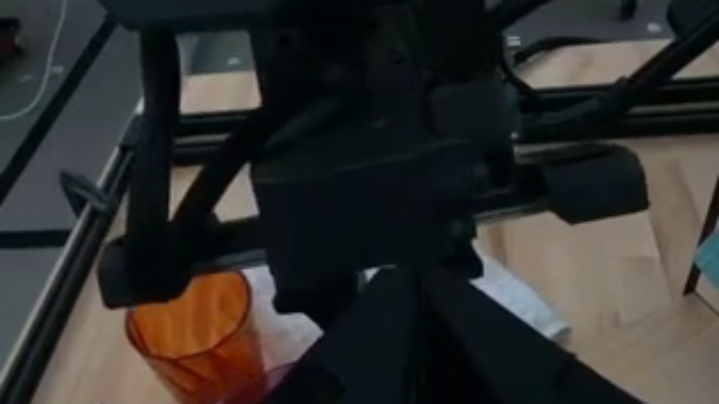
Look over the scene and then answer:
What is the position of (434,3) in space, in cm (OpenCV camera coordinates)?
(2.3, -6.0, 22.2)

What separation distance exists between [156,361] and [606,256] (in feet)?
1.267

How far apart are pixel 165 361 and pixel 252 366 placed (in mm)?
73

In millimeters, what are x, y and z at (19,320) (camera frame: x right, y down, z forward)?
(-858, 299, 1867)

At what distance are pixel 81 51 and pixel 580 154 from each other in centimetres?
300.0

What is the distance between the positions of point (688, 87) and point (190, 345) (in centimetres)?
56.9

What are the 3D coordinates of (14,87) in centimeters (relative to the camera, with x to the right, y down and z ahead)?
(-130.8, -43.4, 278.5)

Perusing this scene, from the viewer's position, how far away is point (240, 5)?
159 millimetres

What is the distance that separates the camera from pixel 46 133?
2.514 m

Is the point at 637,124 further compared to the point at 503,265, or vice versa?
the point at 637,124

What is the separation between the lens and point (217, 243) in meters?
0.253

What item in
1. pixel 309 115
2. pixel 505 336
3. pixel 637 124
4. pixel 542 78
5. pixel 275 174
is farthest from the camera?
pixel 542 78

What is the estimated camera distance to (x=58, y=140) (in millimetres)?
2481

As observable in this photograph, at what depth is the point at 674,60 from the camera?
70.3 centimetres

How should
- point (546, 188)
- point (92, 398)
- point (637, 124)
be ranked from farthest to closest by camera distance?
1. point (637, 124)
2. point (92, 398)
3. point (546, 188)

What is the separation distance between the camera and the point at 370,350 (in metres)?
0.077

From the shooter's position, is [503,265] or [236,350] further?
[503,265]

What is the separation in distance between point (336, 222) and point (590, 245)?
1.680 feet

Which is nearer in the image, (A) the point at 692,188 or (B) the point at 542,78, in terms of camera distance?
(A) the point at 692,188

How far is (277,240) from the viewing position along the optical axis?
0.198 metres

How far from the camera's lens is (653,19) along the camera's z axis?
2.478 m

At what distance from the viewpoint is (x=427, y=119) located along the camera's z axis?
0.198m

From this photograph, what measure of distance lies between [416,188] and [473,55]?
5.0 cm
